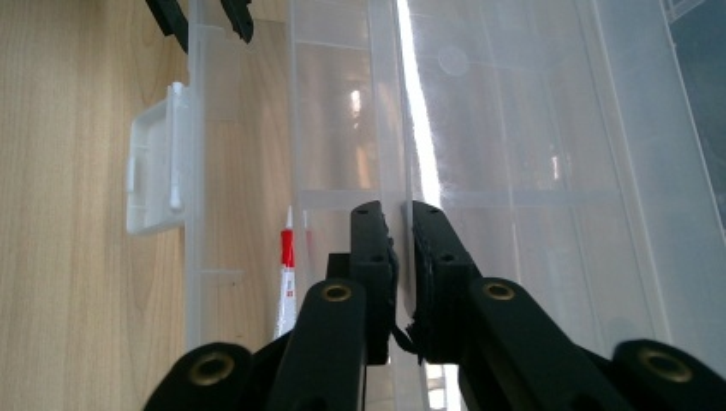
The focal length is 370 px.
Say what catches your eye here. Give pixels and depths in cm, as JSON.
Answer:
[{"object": "white latch", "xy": [154, 172], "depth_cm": 19.6}]

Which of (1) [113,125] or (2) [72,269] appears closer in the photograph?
(2) [72,269]

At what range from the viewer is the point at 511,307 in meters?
0.067

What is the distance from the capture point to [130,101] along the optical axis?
0.261 meters

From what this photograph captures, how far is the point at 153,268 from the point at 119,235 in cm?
3.0

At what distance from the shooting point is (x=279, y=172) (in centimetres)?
28.2

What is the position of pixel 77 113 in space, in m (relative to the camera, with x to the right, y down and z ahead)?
(-0.192, -0.062, 0.250)

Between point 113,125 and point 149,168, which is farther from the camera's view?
point 113,125

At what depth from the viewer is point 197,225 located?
6.59 inches

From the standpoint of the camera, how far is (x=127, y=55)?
10.54 inches

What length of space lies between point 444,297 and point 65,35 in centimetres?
32.0

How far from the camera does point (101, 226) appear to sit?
0.238 m

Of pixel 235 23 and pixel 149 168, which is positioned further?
pixel 235 23

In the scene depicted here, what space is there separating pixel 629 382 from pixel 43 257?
28.9 centimetres

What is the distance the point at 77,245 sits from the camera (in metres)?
0.232

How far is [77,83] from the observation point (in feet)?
0.834

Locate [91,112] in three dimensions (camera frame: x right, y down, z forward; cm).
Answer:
(-18.5, -6.4, 25.2)
